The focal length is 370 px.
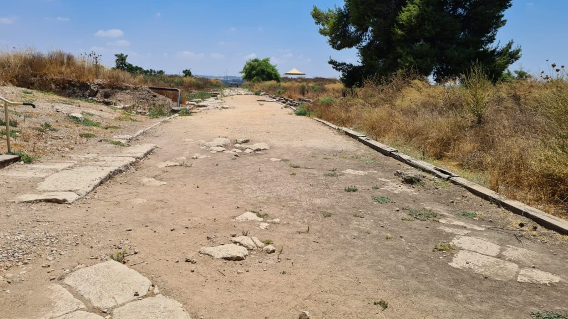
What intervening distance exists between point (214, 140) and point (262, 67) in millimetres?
40262

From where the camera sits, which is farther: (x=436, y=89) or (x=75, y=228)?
(x=436, y=89)

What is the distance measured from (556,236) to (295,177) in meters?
3.45

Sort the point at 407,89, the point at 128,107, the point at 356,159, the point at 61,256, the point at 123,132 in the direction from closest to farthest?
the point at 61,256, the point at 356,159, the point at 123,132, the point at 407,89, the point at 128,107

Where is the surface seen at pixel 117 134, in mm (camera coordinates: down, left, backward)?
(-617, 4064, -9164)

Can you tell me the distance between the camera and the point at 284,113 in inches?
640

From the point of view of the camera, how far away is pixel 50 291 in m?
2.57

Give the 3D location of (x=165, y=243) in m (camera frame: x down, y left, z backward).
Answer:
(0.78, 1.10, -3.49)

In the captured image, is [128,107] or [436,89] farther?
[128,107]

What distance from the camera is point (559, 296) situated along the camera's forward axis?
9.29ft

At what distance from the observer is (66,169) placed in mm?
5543

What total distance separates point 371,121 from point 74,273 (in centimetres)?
884

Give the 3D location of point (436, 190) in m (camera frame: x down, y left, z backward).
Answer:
(0.46, -2.28, -5.60)

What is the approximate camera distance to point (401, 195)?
5312 millimetres

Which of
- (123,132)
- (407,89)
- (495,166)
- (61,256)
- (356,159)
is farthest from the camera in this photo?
(407,89)

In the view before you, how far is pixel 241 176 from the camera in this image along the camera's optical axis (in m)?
6.02

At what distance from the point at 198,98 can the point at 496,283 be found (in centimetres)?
2229

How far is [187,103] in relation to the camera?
1883 cm

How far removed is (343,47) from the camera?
65.1 feet

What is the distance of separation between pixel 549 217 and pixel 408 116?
19.2ft

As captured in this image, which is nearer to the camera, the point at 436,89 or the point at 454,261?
the point at 454,261

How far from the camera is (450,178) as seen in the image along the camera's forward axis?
591 centimetres

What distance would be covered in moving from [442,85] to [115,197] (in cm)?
946
